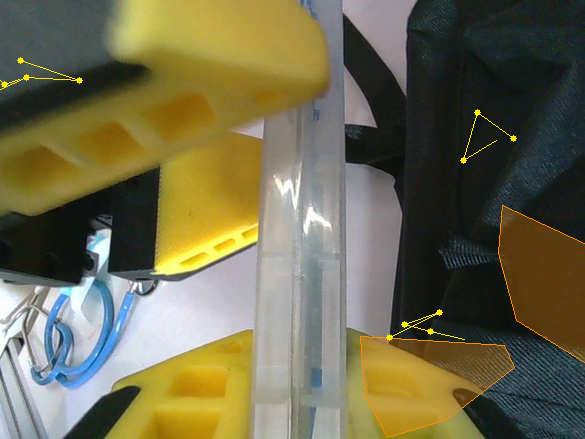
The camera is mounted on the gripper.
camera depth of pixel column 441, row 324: 13.8 cm
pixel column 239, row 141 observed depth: 12.8 cm
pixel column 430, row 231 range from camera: 16.5 cm
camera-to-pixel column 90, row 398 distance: 37.9 cm
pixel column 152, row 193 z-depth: 12.6 cm
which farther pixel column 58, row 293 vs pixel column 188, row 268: pixel column 58, row 293
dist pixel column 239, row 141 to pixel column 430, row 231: 9.6 cm
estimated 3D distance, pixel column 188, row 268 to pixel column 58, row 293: 47.2 cm
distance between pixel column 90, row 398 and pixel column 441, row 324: 39.3 cm
